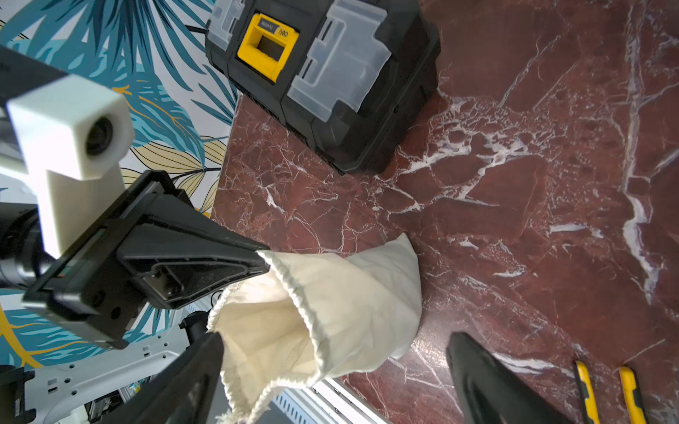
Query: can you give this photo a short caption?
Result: robot gripper holding a cream cloth bag
Query: Pixel [431, 378] or pixel [574, 381], farther from camera?
Result: Pixel [431, 378]
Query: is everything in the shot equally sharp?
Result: no, the dark fingertips at the bottom edge are blurry
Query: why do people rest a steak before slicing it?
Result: resting helps the meat hold on to its juices so less runs out when you cut it.
Query: Pixel [449, 333]: less than 64 centimetres from camera? Answer yes or no.
Result: Yes
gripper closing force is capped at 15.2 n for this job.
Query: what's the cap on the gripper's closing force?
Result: the closing force is capped at 15.2 n.
Query: What's the distance from my viewpoint to the black toolbox seen at [324, 80] (cm)?
Result: 30 centimetres
Query: What's the distance to pixel [542, 171] from the camera position (cm)?
Result: 32 centimetres
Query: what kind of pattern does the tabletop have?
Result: it's a reddish-brown marble look with pale, irregular veins running through it.
